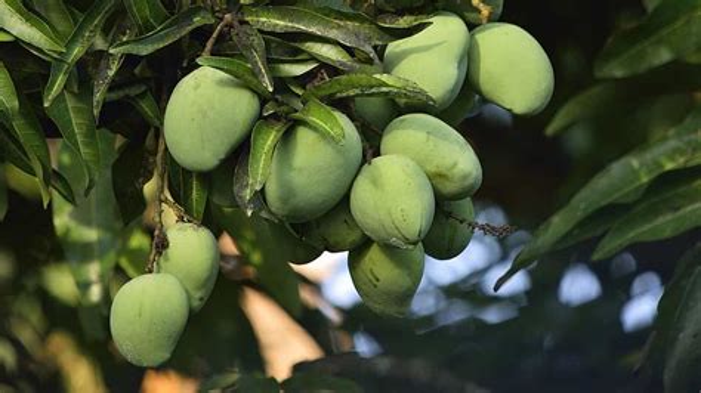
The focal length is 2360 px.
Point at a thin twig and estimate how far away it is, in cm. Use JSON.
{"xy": [158, 206], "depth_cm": 202.4}
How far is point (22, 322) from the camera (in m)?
2.85
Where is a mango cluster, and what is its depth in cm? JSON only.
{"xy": [339, 175], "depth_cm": 191.8}
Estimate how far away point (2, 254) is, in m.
2.77
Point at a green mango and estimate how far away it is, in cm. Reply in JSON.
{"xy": [311, 172], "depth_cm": 190.8}
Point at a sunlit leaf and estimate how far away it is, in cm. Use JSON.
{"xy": [166, 33], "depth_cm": 196.7}
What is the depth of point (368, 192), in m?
1.92
